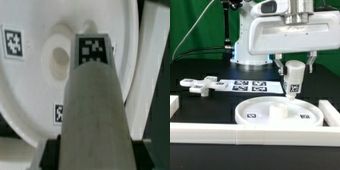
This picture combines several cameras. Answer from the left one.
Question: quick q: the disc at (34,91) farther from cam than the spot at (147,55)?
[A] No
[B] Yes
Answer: [B]

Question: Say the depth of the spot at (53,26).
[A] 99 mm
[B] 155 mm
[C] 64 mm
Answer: [B]

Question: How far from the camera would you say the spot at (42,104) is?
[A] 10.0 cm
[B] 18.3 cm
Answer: [B]

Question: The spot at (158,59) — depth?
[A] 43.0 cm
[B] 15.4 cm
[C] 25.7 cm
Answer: [B]

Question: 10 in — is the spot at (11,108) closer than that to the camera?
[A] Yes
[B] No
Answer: [A]

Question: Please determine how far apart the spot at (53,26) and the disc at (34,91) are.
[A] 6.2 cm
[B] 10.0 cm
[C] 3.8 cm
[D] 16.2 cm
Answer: [A]

